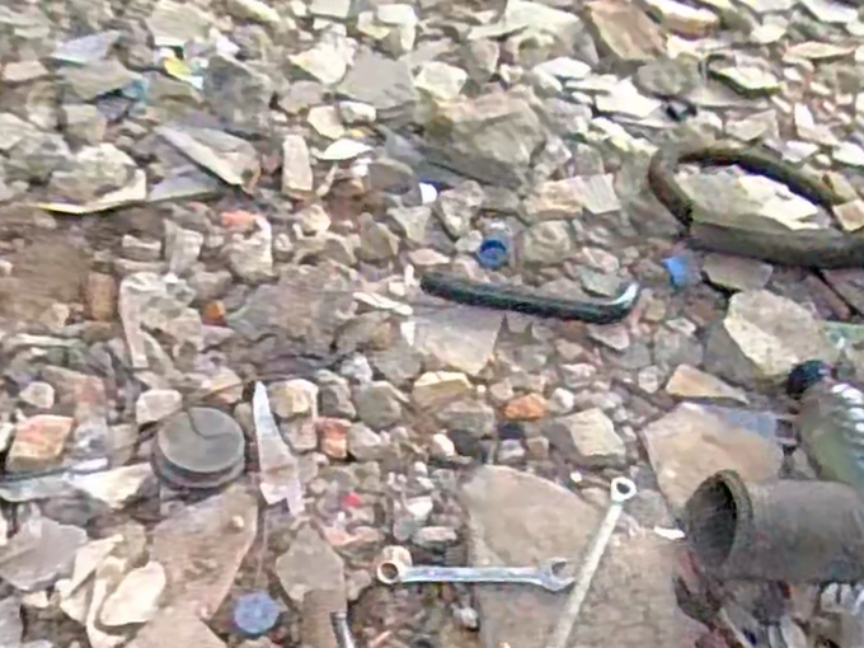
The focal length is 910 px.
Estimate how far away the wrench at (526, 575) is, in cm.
70.3
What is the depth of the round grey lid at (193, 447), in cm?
74.7
